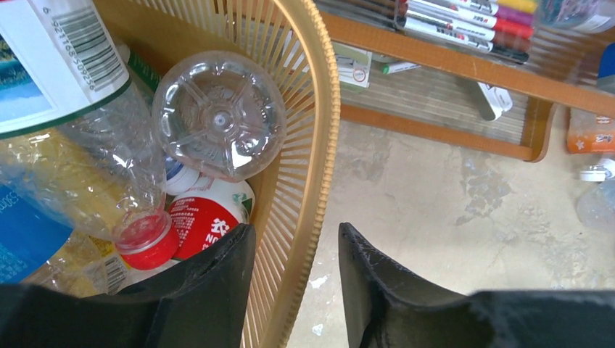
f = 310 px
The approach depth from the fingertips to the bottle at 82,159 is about 0.005 metres.
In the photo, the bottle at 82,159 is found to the left of the gripper.
